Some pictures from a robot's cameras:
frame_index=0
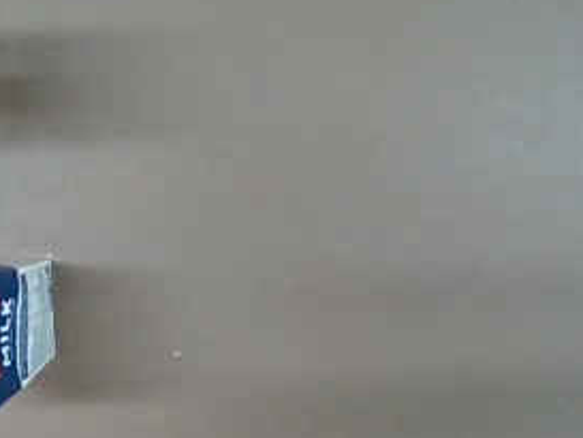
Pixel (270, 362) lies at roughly 0.596 m from the camera.
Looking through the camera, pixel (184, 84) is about 0.586 m away.
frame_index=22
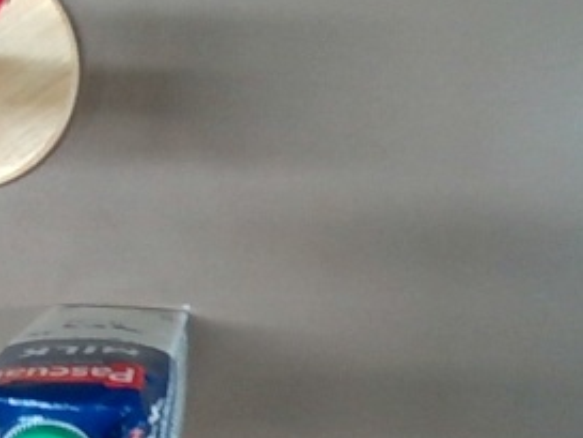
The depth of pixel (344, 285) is 0.457 m.
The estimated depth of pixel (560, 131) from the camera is 0.463 m.
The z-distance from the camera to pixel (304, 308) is 0.456 m.
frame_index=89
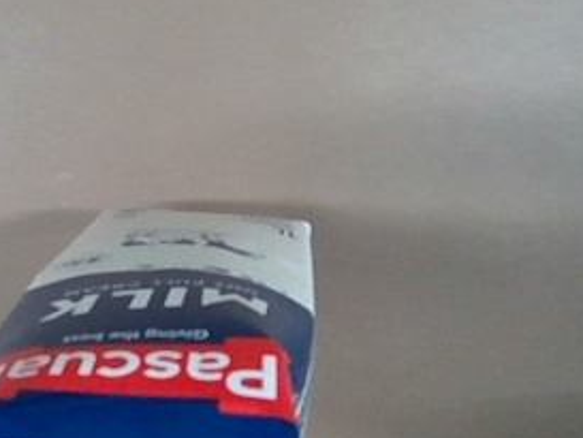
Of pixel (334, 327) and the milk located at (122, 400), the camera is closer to the milk located at (122, 400).
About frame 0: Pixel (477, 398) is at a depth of 0.619 m.
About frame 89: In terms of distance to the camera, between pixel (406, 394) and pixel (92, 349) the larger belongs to pixel (406, 394).
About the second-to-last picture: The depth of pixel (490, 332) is 0.467 m.
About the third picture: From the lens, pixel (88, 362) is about 0.140 m away.
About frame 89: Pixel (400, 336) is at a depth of 0.370 m.
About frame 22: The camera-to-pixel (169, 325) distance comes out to 0.409 m.
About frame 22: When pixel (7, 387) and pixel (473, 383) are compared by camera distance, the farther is pixel (473, 383).
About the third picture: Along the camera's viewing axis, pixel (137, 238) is 0.240 m out.
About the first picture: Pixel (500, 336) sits 0.621 m from the camera.
